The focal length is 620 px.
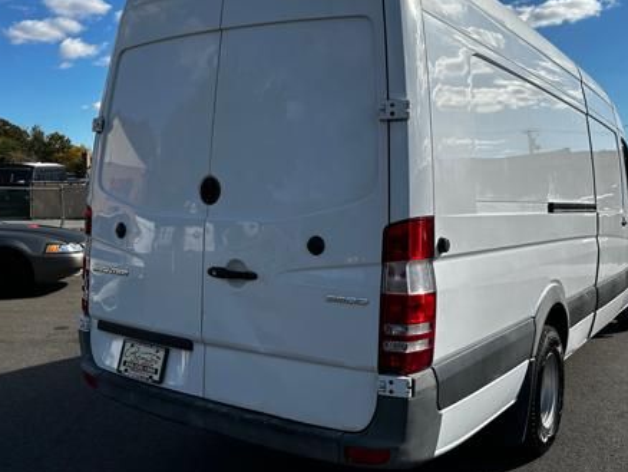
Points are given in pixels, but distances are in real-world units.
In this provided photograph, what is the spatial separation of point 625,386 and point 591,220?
4.90ft

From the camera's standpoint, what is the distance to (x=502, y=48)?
10.9 feet

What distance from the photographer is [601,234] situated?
509 centimetres

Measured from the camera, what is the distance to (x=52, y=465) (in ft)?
12.1

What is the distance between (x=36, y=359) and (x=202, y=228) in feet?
12.1

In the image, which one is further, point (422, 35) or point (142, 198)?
point (142, 198)

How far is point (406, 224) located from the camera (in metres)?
2.44

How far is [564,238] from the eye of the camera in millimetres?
4092

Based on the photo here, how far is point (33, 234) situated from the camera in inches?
345

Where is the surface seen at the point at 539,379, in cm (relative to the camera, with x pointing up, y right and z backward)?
(-84, 133, -369)

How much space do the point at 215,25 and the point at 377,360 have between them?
5.72 feet

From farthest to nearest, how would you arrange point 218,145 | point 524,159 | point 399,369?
point 524,159 > point 218,145 > point 399,369

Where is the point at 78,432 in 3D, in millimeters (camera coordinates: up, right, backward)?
(-1283, -1546, -4163)

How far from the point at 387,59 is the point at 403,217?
25.4 inches

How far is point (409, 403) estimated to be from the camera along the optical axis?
2471mm

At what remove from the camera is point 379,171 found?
247 centimetres

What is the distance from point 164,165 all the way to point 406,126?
1313mm

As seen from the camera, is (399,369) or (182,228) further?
(182,228)

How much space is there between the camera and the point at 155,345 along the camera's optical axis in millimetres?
3186

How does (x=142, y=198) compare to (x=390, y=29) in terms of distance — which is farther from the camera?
(x=142, y=198)

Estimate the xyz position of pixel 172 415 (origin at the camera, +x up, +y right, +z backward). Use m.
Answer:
(-0.86, -0.68, -3.05)

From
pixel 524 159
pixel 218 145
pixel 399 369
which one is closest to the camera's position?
pixel 399 369

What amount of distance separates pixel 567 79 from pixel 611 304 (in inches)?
86.0
